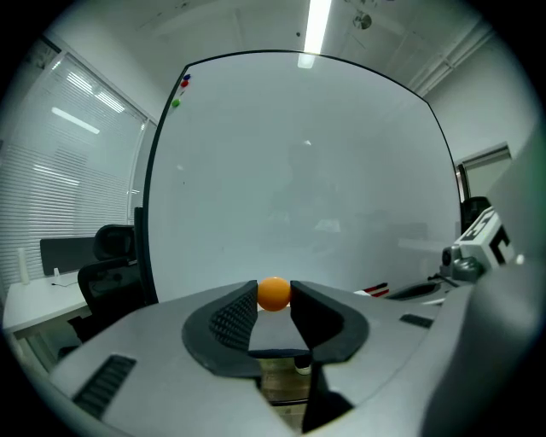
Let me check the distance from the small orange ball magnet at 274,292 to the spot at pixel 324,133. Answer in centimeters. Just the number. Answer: 31.1
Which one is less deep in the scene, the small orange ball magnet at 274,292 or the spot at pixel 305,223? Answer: small orange ball magnet at 274,292
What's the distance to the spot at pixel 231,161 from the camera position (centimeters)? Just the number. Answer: 23.5
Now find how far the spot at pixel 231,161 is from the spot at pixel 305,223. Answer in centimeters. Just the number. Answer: 18.7
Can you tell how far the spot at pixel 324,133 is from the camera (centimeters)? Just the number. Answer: 24.4
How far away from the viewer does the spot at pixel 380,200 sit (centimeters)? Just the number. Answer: 24.0
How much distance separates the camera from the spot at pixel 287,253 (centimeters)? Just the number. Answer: 23.1
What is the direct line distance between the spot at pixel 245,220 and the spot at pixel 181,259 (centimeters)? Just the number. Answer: 16.4
